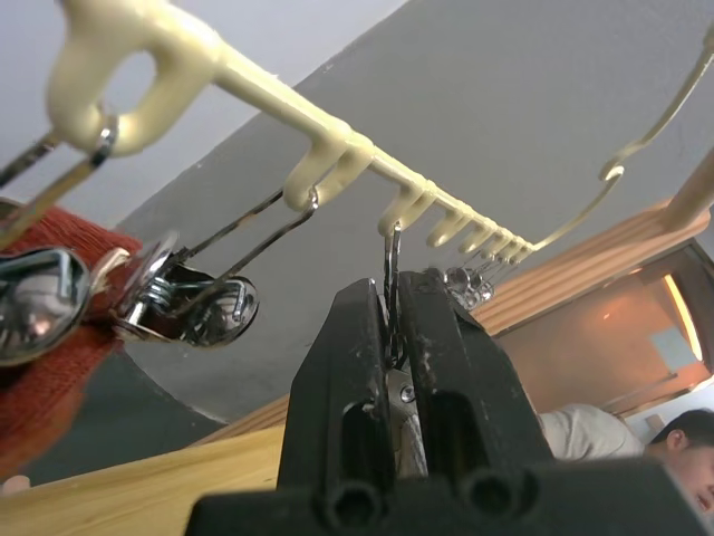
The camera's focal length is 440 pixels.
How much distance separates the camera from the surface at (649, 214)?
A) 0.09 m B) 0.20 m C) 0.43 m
C
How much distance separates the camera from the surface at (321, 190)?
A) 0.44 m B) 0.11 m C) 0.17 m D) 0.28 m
B
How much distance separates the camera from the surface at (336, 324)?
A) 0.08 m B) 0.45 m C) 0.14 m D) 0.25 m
A
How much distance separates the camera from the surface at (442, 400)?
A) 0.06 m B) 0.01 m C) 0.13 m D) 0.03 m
A
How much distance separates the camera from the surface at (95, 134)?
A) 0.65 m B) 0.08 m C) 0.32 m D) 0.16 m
B
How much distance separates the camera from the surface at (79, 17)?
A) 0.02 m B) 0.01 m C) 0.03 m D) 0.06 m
D
